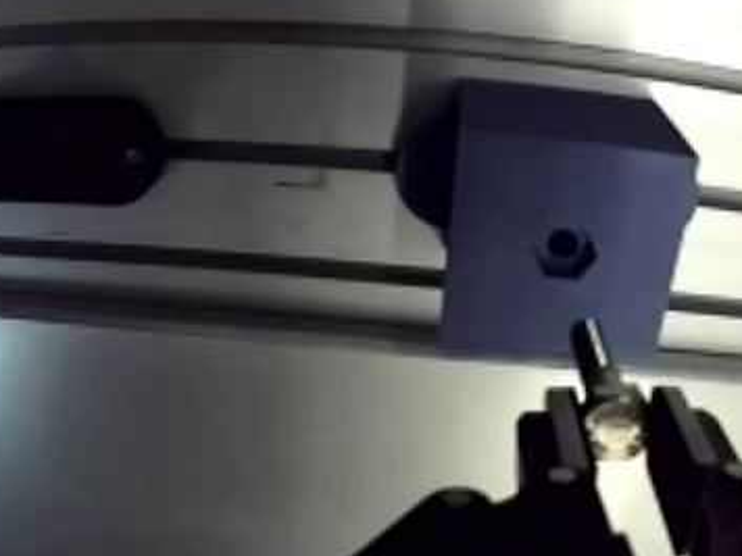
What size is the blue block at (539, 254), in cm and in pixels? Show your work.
Physical size: about 9.6 cm
Opposite edges: (529, 357), (556, 90)
Size in pixels = sqrt((556 - 529)^2 + (357 - 90)^2) = 268 px
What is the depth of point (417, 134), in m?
0.295
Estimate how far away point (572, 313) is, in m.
0.263
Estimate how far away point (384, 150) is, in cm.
30.9
